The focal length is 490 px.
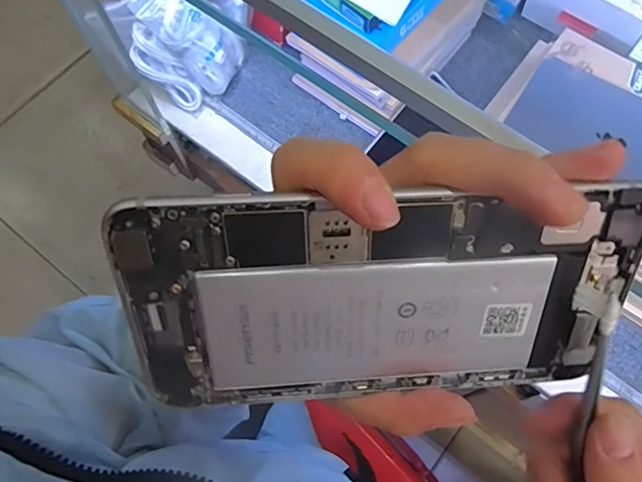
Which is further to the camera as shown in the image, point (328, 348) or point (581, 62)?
point (581, 62)

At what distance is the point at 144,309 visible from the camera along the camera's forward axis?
0.15 metres

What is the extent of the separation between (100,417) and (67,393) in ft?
0.07

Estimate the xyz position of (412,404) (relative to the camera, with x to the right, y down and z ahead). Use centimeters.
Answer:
(3.1, 5.5, 16.2)

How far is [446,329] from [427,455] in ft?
3.22

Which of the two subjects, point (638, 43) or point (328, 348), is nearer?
point (328, 348)

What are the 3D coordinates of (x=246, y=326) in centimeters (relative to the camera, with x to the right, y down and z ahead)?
(-2.3, 2.7, 15.4)

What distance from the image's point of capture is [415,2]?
20.75 inches

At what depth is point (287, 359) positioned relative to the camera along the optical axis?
6.39 inches

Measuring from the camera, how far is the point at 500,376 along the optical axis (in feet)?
0.57

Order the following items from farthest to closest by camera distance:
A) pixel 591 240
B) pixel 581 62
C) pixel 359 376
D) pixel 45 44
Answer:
pixel 45 44 > pixel 581 62 > pixel 359 376 > pixel 591 240

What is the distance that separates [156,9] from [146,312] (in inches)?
18.81

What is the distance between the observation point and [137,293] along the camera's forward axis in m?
0.15

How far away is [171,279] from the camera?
0.14 meters

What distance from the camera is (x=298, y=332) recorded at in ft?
0.52

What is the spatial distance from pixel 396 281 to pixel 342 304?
0.73 inches

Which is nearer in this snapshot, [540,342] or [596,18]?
[540,342]

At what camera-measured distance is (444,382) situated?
0.569ft

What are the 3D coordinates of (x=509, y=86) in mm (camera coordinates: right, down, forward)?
(209, -170, 549)

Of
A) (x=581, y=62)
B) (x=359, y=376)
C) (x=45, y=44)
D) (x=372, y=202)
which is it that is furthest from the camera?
(x=45, y=44)

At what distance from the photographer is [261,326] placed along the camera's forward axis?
6.10 inches

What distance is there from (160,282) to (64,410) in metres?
0.15
